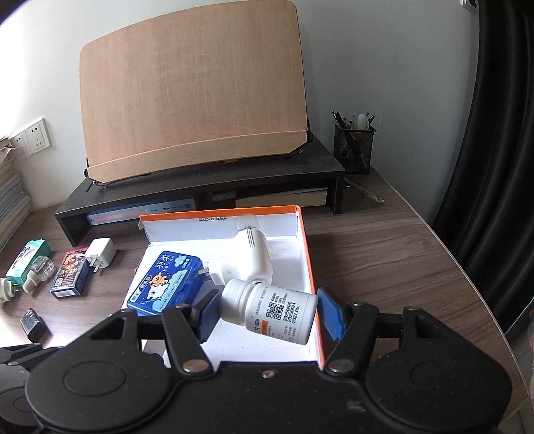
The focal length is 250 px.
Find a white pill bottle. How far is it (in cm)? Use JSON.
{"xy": [277, 312], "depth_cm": 12.1}
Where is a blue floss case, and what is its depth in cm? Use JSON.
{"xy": [171, 282], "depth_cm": 25.0}
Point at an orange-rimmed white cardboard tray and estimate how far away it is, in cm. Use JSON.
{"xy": [203, 234], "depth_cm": 34.5}
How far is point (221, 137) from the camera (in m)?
0.365
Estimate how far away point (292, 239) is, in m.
0.339
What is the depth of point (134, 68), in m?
0.296
